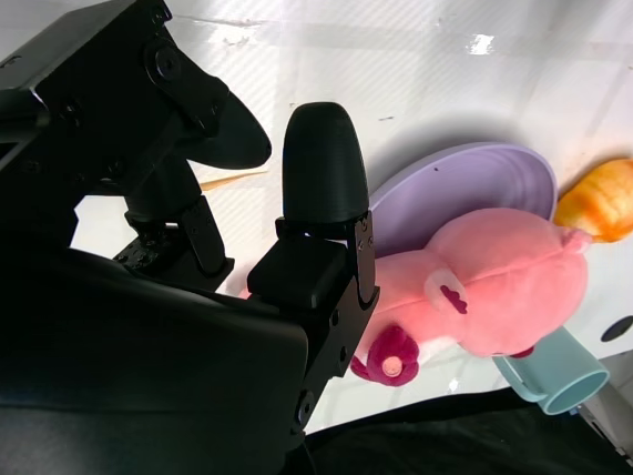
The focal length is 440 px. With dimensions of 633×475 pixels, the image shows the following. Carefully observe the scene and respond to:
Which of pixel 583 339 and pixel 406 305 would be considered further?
pixel 583 339

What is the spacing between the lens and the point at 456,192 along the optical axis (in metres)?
0.336

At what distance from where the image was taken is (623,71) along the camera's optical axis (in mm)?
321

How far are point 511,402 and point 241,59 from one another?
3.265ft

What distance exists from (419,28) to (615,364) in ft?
6.456

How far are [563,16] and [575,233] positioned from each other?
0.464ft

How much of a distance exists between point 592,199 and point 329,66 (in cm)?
25.7

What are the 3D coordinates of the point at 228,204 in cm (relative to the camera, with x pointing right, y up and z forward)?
(-5.7, 2.1, 28.3)

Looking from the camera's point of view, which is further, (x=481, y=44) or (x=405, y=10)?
(x=481, y=44)

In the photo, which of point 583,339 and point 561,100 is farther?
point 583,339

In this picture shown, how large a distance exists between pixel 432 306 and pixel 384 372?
5.6cm

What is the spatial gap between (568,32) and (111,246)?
328 millimetres

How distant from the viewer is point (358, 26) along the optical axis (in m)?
0.238

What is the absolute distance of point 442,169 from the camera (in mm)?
313

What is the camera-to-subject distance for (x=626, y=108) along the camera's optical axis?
345 millimetres

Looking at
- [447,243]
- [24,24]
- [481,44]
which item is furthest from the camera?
[447,243]

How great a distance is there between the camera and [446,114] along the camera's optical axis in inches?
11.56

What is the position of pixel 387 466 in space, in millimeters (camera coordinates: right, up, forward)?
(139, -450, 860)

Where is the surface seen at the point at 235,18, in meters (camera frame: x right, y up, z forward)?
(-0.040, 0.109, 0.215)

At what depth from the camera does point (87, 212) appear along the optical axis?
0.830ft

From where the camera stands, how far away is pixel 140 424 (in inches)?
2.53

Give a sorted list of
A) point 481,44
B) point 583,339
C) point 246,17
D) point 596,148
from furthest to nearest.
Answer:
point 583,339 → point 596,148 → point 481,44 → point 246,17

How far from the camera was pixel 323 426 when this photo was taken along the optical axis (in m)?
0.520
